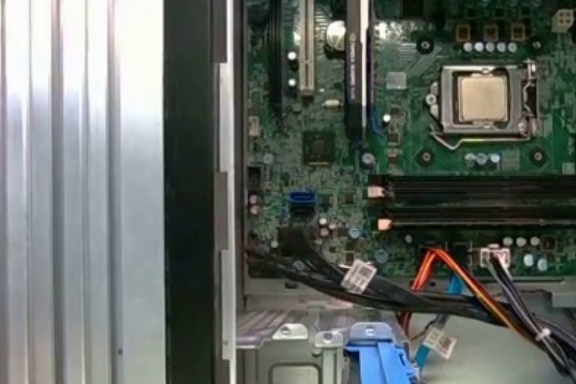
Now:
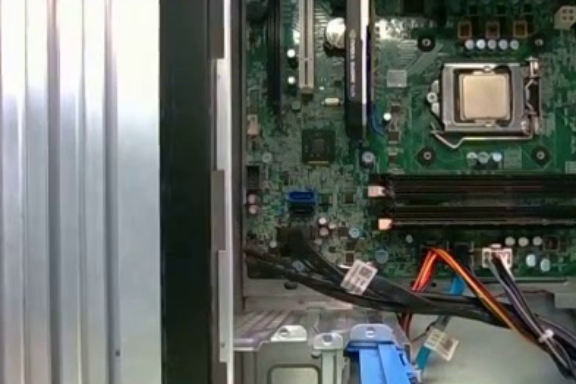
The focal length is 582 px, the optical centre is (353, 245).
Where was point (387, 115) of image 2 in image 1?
[387, 116]
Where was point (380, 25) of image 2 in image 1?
[379, 28]
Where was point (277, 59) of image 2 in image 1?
[278, 61]
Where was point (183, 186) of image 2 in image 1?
[187, 188]
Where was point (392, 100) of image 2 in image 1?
[391, 102]
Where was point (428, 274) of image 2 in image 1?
[427, 274]
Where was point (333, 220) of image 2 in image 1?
[333, 220]
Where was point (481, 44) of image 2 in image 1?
[479, 47]
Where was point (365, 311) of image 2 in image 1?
[365, 310]
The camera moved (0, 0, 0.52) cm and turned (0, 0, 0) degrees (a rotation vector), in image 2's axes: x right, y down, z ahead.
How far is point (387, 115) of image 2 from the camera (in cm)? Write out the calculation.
Same point in image 1: (387, 116)
Lens distortion: small
Without the rotation = (387, 116) rotated by (0, 0, 0) degrees = (387, 116)
Disparity in y = 116 - 115 = 1 px, too small to triangulate
Estimated depth: about 37.6 cm
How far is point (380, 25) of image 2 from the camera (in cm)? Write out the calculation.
Same point in image 1: (379, 28)
Lens distortion: small
Without the rotation = (379, 28) rotated by (0, 0, 0) degrees = (379, 28)
Disparity in y = 28 - 25 = 3 px, too small to triangulate
Estimated depth: about 38.0 cm
